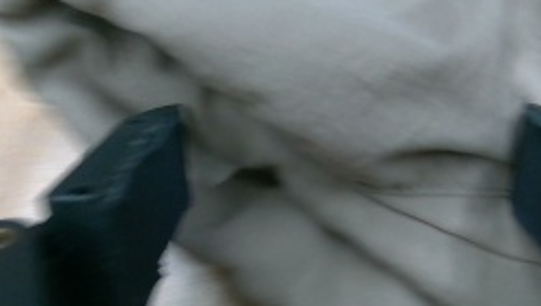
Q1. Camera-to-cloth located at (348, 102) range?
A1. About 10.0 cm

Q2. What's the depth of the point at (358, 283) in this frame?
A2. About 9.7 cm

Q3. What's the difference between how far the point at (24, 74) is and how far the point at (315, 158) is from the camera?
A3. About 2.5 cm

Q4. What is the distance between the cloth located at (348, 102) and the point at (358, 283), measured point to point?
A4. About 3.8 cm

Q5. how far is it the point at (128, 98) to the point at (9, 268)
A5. About 6.0 cm

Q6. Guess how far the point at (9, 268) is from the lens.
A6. About 6.5 cm

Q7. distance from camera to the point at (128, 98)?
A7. About 11.8 cm

